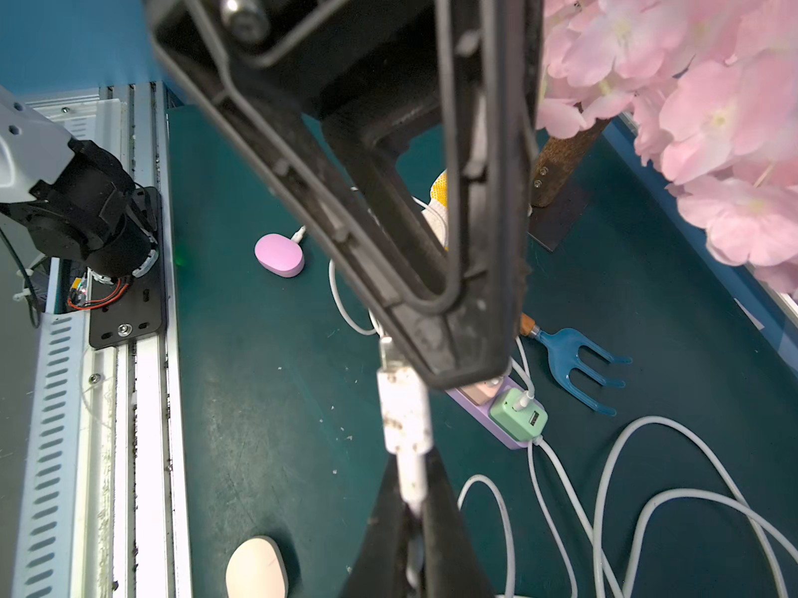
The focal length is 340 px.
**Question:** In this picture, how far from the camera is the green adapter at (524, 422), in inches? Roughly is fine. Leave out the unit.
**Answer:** 12

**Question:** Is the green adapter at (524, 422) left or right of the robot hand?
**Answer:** right

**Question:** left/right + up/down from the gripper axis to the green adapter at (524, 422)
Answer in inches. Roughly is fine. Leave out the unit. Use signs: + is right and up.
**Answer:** (4, -6)

